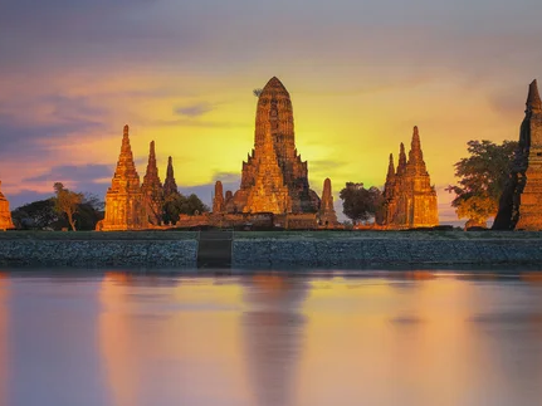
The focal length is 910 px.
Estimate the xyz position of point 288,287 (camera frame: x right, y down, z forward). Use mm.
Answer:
(317, 1521, 16482)

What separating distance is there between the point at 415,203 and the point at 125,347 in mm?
51750

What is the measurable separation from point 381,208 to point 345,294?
2582 inches

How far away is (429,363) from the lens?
7833 millimetres

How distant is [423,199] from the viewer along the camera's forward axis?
59.4m

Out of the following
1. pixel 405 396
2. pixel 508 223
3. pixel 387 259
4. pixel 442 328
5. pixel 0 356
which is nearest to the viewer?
pixel 405 396

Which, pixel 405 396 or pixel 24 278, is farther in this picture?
pixel 24 278

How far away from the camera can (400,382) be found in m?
7.04

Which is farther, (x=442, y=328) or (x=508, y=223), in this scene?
(x=508, y=223)

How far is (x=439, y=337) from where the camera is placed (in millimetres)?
9523

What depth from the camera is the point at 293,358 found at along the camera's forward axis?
26.5 ft

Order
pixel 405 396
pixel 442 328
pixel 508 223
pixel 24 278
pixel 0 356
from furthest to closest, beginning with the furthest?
pixel 508 223
pixel 24 278
pixel 442 328
pixel 0 356
pixel 405 396

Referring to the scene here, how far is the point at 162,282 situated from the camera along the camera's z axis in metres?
18.1

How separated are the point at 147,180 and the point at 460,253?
4791 centimetres

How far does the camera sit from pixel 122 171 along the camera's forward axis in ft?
189

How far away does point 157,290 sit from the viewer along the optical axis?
15.7 m

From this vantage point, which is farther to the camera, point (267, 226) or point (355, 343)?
point (267, 226)

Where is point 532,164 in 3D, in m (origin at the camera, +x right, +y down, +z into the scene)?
(9.70, -1.45, 33.91)

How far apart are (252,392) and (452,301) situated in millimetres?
7567

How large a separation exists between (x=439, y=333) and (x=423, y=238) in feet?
55.5

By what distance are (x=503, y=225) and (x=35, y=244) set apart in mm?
17876

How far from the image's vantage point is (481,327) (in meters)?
10.4

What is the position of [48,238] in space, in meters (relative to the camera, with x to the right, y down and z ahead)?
(-6.46, 1.02, 26.38)
